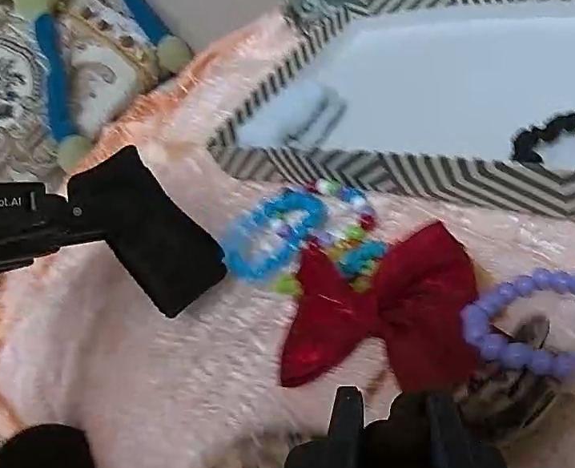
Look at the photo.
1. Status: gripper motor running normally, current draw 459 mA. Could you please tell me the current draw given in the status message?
The current draw is 459 mA.
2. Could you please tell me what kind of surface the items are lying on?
They are lying on a soft, pale pink fabric surface.
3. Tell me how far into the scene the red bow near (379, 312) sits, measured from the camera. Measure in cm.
21.1
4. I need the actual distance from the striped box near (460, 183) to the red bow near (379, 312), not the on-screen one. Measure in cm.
8.4
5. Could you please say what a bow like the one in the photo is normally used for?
It is normally worn or attached as a decoration, for example in the hair or on clothing.
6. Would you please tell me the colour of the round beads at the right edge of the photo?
Light purple
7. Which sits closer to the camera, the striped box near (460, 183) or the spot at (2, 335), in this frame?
striped box near (460, 183)
